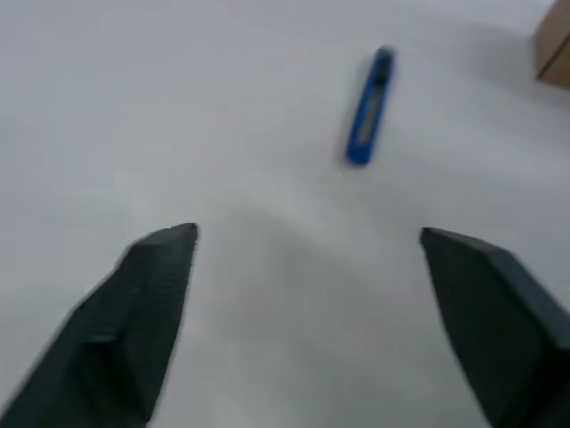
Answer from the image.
From where the picture was taken, the spot at <365, 113> is about 21.2 centimeters away.
From where the picture was taken, the spot at <503, 254> is about 7.2 centimeters away.
From where the picture was taken, the spot at <382, 109> is about 21.5 centimeters away.
From where the picture was taken, the spot at <507, 296> is about 6.4 centimeters away.
From where the picture was taken, the spot at <175, 306> is about 8.2 centimeters away.
From where the picture was taken, the spot at <427, 256> is about 9.8 centimeters away.
